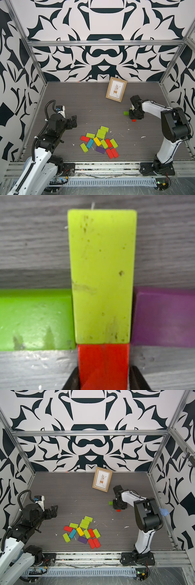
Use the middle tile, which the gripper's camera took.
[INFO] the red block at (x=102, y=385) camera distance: 0.077 m
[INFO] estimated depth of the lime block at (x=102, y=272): 0.061 m
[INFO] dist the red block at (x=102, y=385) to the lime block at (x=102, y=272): 0.059 m
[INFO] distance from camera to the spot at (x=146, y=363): 0.088 m
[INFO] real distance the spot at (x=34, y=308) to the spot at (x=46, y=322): 0.009 m
